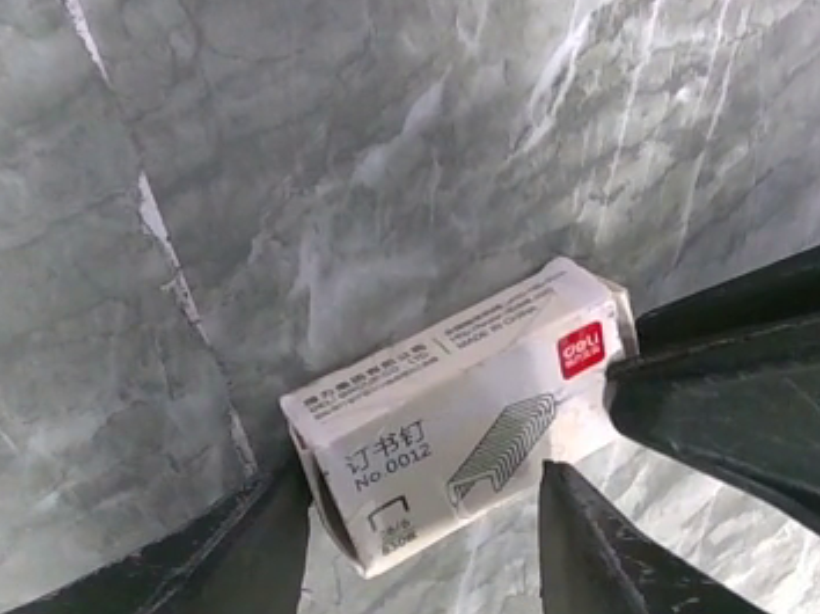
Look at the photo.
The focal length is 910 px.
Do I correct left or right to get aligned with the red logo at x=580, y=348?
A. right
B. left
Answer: A
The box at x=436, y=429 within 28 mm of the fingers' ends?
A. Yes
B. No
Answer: A
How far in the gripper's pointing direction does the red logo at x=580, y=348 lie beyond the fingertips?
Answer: 1.4 cm
